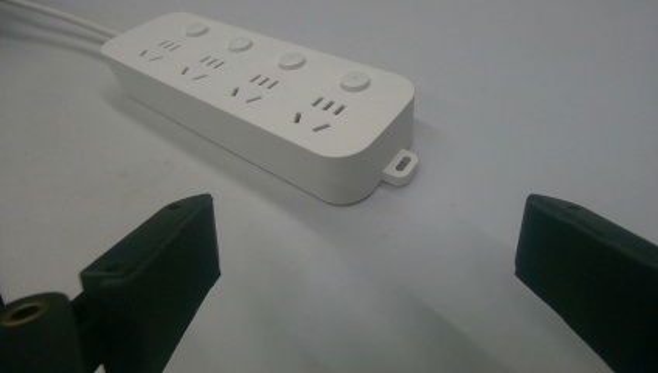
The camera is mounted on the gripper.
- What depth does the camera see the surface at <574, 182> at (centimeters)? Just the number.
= 15.6
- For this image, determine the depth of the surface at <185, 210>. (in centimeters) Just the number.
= 8.1
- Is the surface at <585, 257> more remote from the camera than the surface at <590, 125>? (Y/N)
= N
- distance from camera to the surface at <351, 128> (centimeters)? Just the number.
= 14.5
